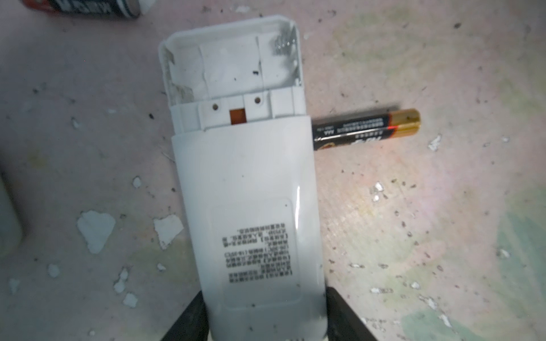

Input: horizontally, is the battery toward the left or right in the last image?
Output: right
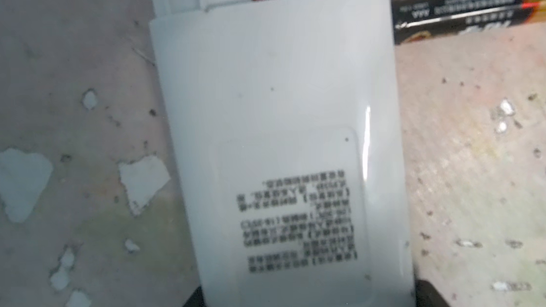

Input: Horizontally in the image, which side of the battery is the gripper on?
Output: left
